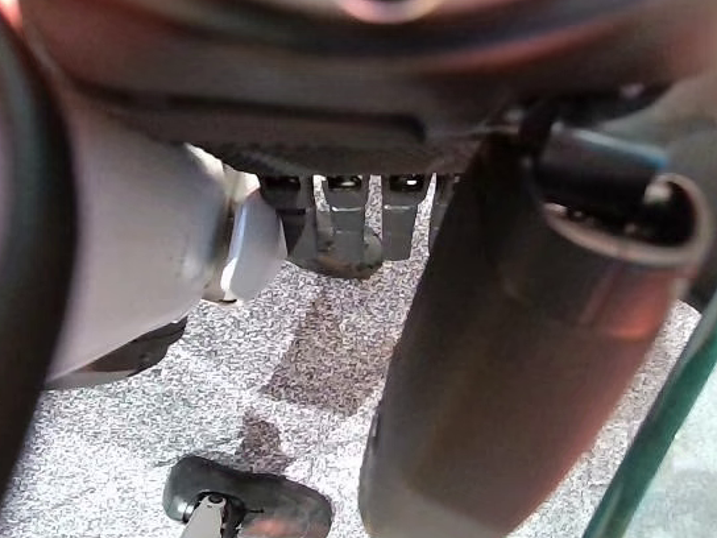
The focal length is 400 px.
What's the distance between the surface at (x=140, y=244) and the surface at (x=287, y=405) in inches? Tell me briefly.
=> 17.3 inches or so.
What is the depth value of the surface at (x=78, y=239) in inches? Tell me briefly.
=> 2.7 inches from the camera.
What distance is the surface at (x=140, y=244) from the camera at in inches? Answer in a sentence.
=> It's about 3.3 inches away.
